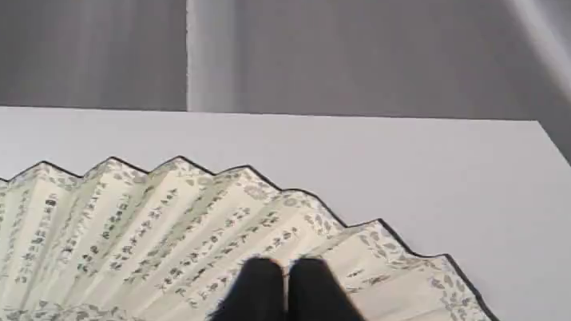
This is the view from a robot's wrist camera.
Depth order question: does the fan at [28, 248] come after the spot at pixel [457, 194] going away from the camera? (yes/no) No.
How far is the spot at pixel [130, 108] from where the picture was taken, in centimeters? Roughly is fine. Close to 150 cm.
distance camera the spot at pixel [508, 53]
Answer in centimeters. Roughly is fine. Maybe 144 cm.
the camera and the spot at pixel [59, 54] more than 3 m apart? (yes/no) No.
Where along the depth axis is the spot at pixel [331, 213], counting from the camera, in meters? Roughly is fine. That's 0.52 m.
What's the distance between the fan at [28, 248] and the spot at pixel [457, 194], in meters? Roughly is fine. Roughly 0.32 m.
